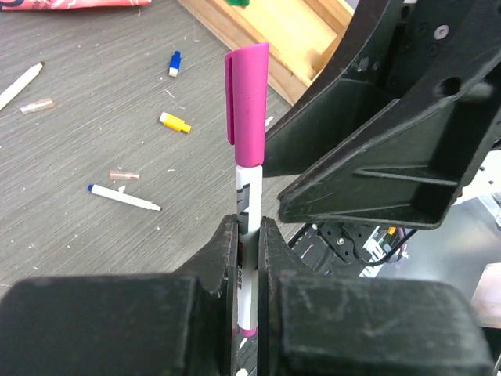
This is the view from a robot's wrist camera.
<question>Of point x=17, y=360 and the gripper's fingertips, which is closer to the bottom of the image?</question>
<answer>point x=17, y=360</answer>
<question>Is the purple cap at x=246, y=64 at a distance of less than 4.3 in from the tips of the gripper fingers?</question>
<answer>yes</answer>
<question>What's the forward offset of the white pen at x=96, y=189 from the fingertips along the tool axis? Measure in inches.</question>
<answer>5.4</answer>
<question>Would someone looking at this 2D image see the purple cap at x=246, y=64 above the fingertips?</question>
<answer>yes</answer>
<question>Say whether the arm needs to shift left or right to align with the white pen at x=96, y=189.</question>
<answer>left</answer>
